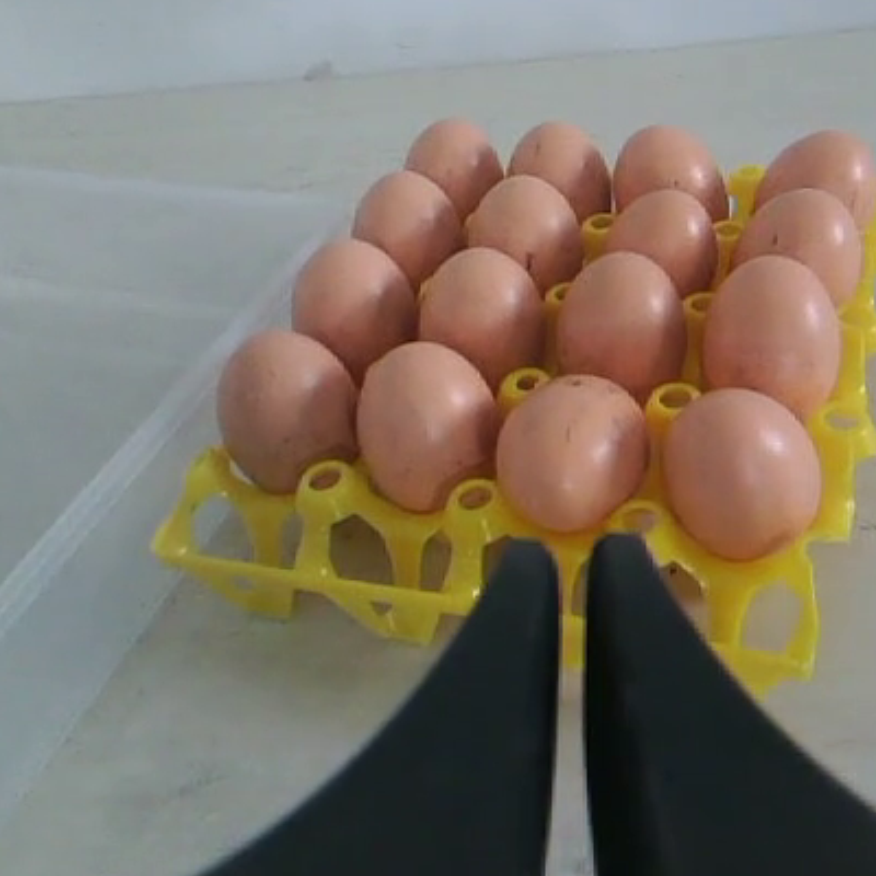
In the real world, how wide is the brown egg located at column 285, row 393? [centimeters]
It measures about 4.0 cm.
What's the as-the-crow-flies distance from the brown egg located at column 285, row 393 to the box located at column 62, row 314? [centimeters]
They're about 21.9 cm apart.
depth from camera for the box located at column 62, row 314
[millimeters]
The box located at column 62, row 314 sits about 483 mm away.
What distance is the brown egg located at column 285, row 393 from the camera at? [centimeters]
31.8 cm.
